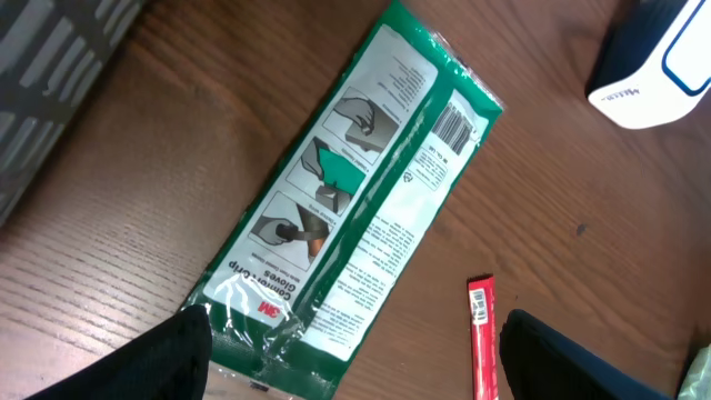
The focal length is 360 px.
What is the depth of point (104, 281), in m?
0.23
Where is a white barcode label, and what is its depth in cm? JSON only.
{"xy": [478, 296], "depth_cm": 34.1}
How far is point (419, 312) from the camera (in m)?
0.33
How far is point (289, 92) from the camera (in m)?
0.27
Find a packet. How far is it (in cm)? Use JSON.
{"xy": [294, 285], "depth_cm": 26.5}
